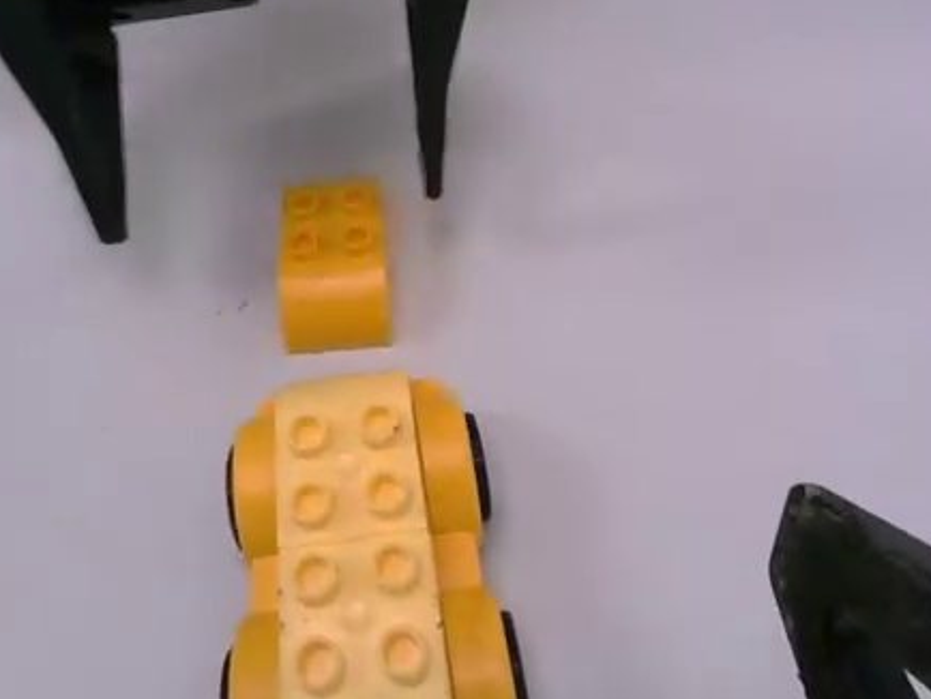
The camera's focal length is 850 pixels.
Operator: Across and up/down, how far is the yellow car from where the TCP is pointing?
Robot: right: 2 mm and down: 64 mm
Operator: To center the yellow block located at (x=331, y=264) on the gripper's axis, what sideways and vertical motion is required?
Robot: left: 10 mm and down: 42 mm
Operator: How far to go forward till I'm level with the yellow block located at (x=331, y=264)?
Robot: 144 mm
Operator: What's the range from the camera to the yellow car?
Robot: 157 mm
